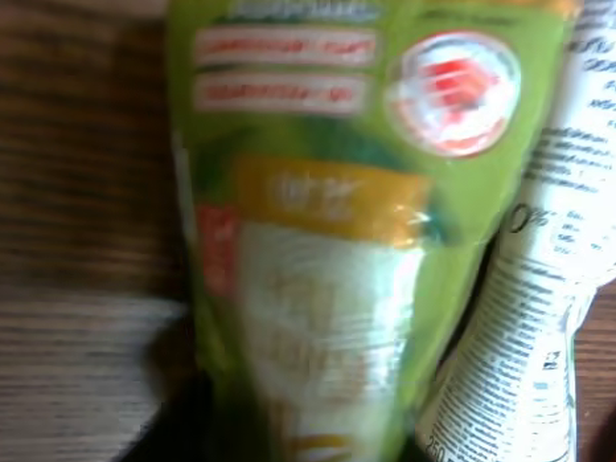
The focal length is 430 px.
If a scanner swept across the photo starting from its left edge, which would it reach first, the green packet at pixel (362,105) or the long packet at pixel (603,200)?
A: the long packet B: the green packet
B
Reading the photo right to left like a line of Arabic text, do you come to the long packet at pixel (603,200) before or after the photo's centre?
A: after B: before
B
